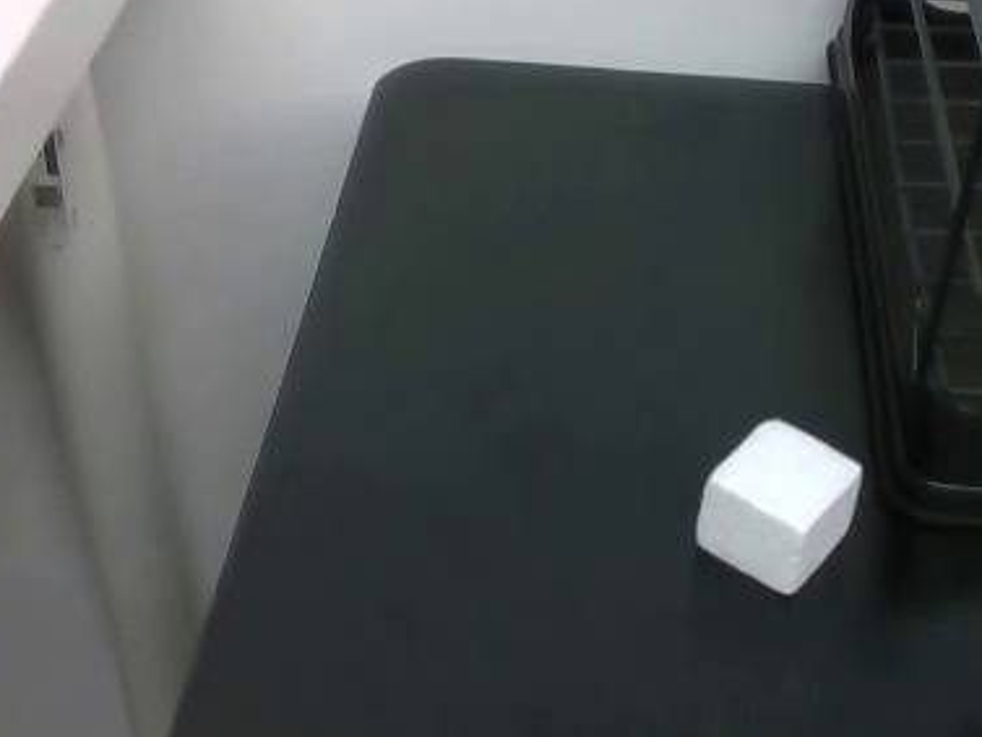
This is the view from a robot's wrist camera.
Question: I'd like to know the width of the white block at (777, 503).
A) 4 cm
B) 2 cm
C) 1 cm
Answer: A) 4 cm

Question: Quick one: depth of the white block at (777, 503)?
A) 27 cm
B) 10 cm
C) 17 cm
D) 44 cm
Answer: D) 44 cm

